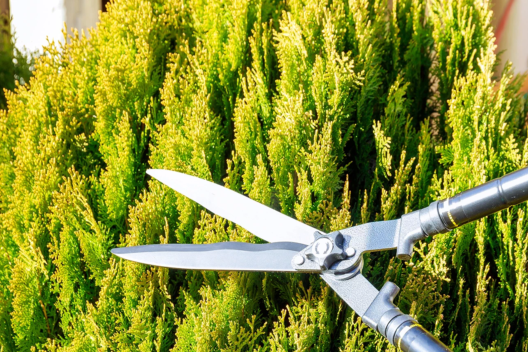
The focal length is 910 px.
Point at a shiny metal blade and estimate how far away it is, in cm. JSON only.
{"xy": [216, 255], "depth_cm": 113.1}
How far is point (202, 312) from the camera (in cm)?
117.6
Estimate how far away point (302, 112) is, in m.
1.208
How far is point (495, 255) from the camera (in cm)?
123.8
